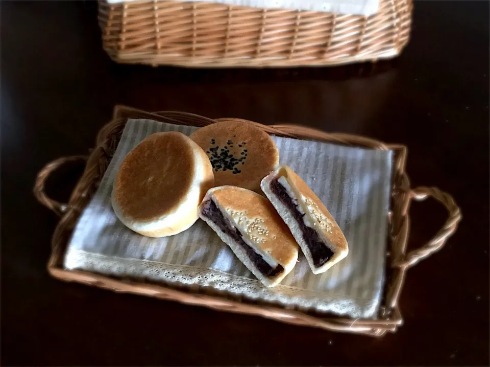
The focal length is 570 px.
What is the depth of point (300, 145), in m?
0.475
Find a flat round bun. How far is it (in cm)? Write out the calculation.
Position in the image: (162, 184)
Endpoints: (132, 229), (190, 139)
Size in the image = √((190 − 132)² + (229 − 139)²) = 107 px
Actual size ≈ 7.8 cm
Distance from the camera = focal length × actual size / size in the image = 570 × 7.8 / 107 = 41.6 cm
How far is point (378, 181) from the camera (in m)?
0.451
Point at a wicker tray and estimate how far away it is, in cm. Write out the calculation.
Position in the image: (230, 302)
Endpoints: (37, 198), (435, 250)
Size in the image = √((435 − 37)² + (250 − 198)²) = 401 px
Actual size ≈ 28.7 cm
Distance from the camera = focal length × actual size / size in the image = 570 × 28.7 / 401 = 40.8 cm
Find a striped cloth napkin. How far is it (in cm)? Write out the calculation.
Position in the image: (219, 265)
Endpoints: (71, 239), (385, 229)
Size in the image = √((385 − 71)² + (239 − 229)²) = 314 px
Actual size ≈ 23.0 cm
Distance from the camera = focal length × actual size / size in the image = 570 × 23.0 / 314 = 41.8 cm
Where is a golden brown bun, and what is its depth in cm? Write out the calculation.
Position in the image: (312, 215)
Endpoints: (273, 171), (340, 260)
Size in the image = √((340 − 273)² + (260 − 171)²) = 111 px
Actual size ≈ 7.8 cm
Distance from the camera = focal length × actual size / size in the image = 570 × 7.8 / 111 = 40.1 cm
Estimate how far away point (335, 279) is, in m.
0.401
